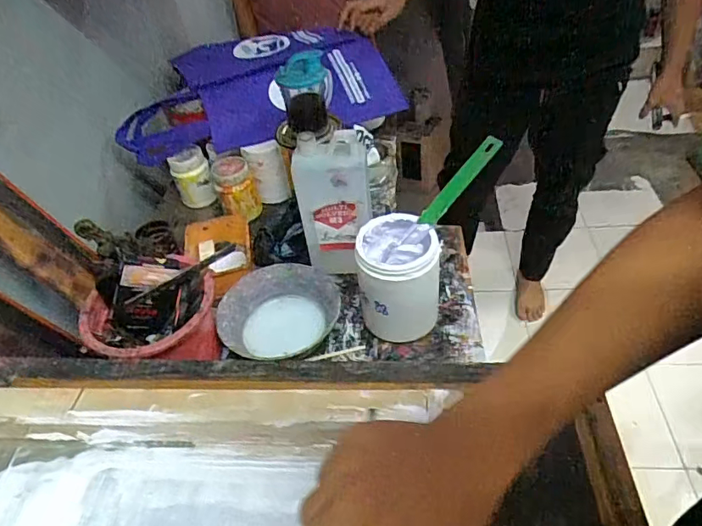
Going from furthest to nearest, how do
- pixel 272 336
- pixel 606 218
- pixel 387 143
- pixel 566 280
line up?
pixel 606 218
pixel 566 280
pixel 387 143
pixel 272 336

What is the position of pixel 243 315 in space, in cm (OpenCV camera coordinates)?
(-14.6, 7.1, 69.8)

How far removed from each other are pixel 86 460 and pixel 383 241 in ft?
1.318

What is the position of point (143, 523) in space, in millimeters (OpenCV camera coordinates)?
(-158, 199, 391)

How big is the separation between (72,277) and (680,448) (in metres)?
1.435

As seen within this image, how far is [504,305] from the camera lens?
5.559 feet

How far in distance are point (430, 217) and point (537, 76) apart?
0.662 metres

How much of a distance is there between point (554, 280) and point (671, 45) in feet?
2.981

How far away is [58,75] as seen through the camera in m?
0.854

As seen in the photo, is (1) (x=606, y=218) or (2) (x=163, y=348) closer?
(2) (x=163, y=348)

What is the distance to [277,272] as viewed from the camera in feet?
2.328

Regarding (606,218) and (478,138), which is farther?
(606,218)

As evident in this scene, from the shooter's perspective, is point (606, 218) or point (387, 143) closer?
point (387, 143)

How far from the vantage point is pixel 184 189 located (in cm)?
91.1

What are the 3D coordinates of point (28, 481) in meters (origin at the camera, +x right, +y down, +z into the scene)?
(-0.263, 0.178, 0.418)

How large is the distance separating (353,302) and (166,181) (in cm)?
45.6

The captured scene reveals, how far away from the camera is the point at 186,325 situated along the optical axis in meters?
0.571

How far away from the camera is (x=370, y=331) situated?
682 mm

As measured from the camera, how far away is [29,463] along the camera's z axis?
43.0 centimetres

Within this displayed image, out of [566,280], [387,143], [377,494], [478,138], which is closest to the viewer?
[377,494]

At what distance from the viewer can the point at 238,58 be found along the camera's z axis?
1061 millimetres

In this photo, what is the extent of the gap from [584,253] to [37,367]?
1.658 metres

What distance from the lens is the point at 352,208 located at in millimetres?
688
